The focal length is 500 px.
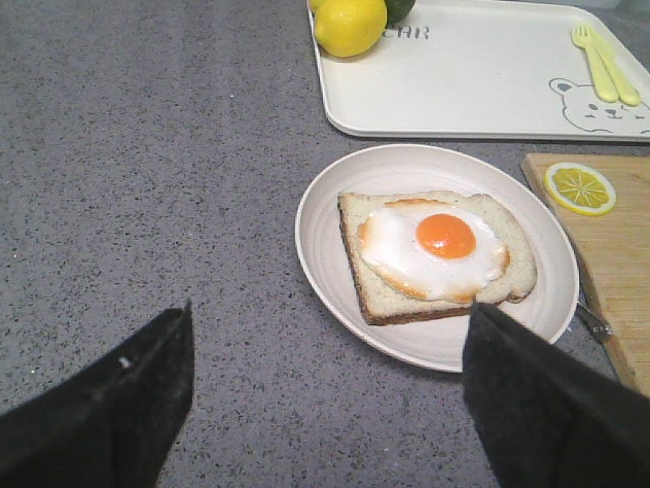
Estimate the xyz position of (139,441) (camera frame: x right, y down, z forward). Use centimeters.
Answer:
(-3.0, 3.2, 8.4)

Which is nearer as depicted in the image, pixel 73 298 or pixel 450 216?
pixel 73 298

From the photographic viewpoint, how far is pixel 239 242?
1.195ft

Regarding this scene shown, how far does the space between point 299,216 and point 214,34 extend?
0.960 ft

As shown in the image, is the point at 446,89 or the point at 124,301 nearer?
the point at 124,301

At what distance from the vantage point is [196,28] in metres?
0.536

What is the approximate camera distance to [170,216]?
0.371 meters

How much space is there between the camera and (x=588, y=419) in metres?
0.072

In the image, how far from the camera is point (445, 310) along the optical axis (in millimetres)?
331

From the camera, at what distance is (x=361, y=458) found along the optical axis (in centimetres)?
28.3

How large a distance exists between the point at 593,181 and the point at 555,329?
0.570 ft

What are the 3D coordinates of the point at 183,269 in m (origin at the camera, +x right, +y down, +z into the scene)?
(-0.096, 0.017, 0.345)

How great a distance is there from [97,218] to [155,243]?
0.048m

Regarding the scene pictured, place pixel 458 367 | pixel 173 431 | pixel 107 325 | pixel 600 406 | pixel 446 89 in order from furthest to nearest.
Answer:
pixel 446 89 → pixel 107 325 → pixel 458 367 → pixel 173 431 → pixel 600 406

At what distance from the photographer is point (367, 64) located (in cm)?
52.8

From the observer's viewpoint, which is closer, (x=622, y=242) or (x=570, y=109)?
(x=622, y=242)

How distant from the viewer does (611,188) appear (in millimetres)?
430

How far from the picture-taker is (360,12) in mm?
490

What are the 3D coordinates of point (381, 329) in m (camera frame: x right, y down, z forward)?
(0.036, 0.055, 0.326)

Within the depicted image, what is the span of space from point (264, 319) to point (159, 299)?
6.9 cm

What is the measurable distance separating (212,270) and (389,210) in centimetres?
13.2

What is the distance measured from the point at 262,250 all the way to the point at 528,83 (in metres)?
0.363

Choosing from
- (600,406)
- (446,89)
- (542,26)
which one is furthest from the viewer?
(542,26)
